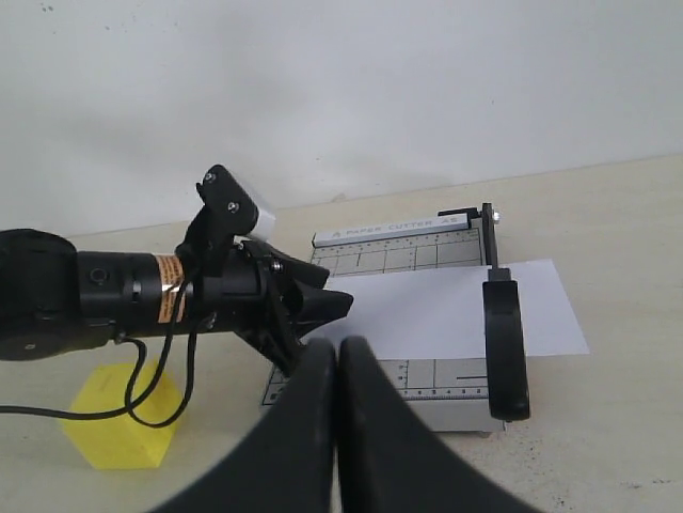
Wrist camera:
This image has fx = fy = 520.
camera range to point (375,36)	0.572 meters
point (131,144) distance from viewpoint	0.731 meters
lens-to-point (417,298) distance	0.452 meters
